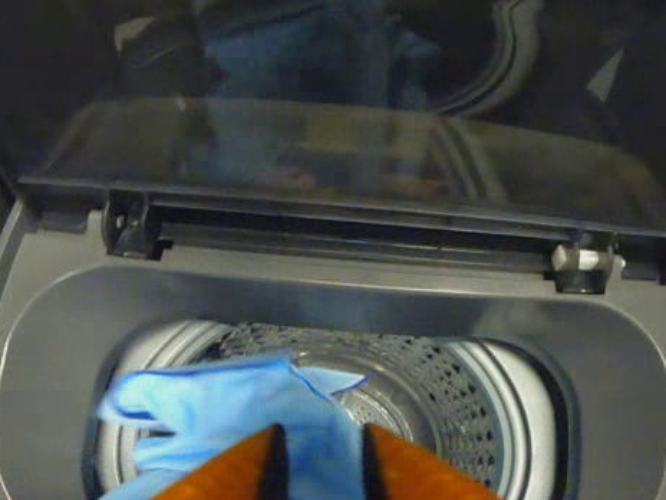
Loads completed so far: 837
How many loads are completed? 837 loads
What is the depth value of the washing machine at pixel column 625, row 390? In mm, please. Roughly 210 millimetres
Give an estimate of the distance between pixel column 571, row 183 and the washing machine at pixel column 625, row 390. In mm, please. Roughly 133 millimetres
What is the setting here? This is a view down into an open top-loading washing machine.
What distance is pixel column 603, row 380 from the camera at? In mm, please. Roughly 219 millimetres
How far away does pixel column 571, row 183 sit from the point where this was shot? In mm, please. Roughly 192 millimetres
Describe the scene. A top-loading washing machine stands open, with its dark, glossy lid raised and a perforated metal drum visible inside. A light blue cloth with darker blue edging is at the drum opening, near the orange-and-black gripper tips at the bottom of the view. The raised lid shows reflections of the surroundings.
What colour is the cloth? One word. Blue
